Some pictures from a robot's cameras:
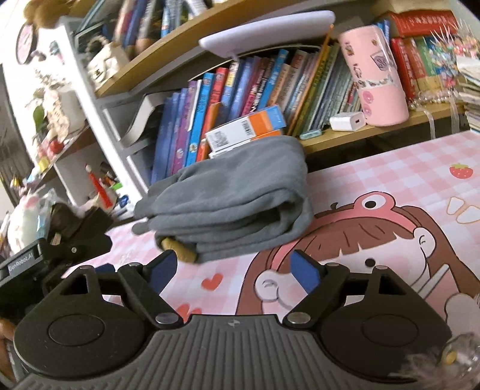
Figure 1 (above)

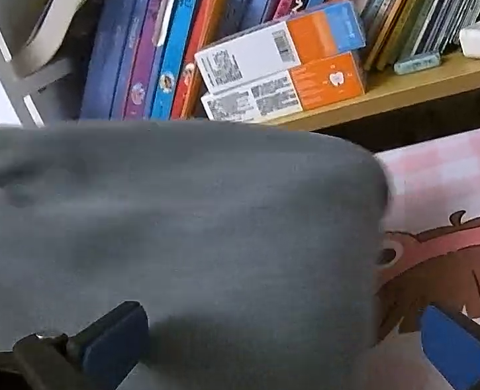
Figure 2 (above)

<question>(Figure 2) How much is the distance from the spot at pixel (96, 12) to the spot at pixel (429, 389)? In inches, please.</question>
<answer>19 inches</answer>
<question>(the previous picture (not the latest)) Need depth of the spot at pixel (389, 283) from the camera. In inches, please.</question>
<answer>3 inches</answer>
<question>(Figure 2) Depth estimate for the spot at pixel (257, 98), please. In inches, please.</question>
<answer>17 inches</answer>
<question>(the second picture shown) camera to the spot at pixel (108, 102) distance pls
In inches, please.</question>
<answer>21 inches</answer>
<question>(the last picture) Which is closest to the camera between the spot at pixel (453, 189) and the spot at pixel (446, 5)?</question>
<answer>The spot at pixel (453, 189)</answer>
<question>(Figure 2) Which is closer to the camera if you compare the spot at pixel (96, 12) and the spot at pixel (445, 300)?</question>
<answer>The spot at pixel (445, 300)</answer>
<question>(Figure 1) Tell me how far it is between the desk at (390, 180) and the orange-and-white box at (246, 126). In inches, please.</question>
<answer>10 inches</answer>
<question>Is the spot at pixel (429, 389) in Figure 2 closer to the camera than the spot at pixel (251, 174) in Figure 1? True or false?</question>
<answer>True</answer>
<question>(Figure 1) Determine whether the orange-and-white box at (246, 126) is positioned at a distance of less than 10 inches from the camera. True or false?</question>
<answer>False</answer>
